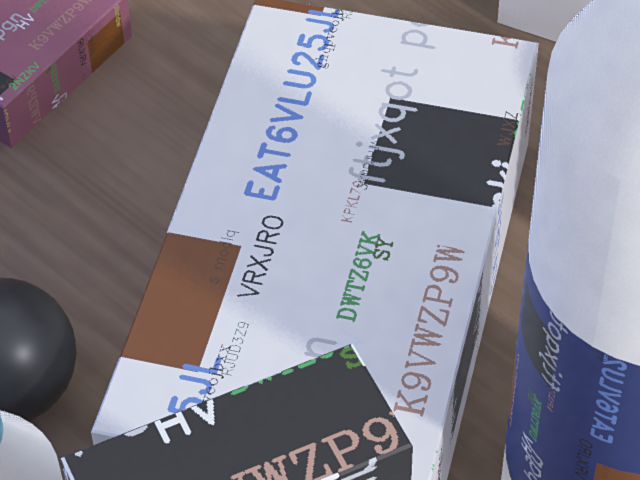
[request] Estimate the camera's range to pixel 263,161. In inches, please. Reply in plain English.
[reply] The distance from the camera to pixel 263,161 comes out to 29.7 inches.
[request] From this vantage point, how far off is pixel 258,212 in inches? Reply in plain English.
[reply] Relative to the camera, pixel 258,212 sits at a depth of 29.1 inches.
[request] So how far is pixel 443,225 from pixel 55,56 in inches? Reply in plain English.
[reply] The vector from pixel 443,225 to pixel 55,56 has a length of 8.2 inches.
